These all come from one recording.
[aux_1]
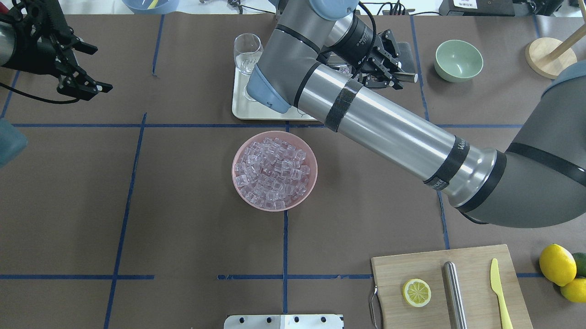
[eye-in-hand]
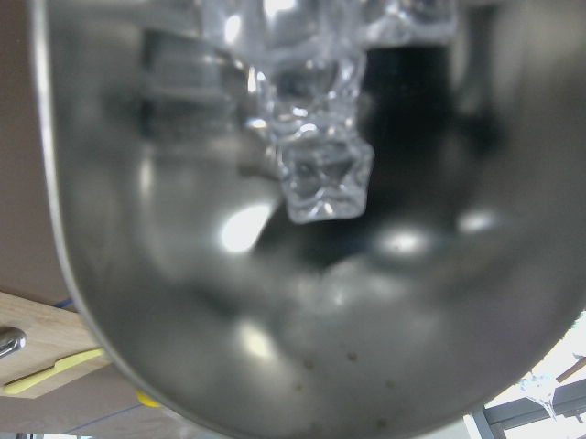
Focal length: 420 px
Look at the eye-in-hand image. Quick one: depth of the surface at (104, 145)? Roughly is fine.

17 centimetres

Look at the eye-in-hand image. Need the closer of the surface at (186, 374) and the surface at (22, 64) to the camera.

the surface at (186, 374)

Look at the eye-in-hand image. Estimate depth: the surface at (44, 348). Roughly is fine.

50 centimetres

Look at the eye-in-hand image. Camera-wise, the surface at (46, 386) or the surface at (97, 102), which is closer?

the surface at (97, 102)

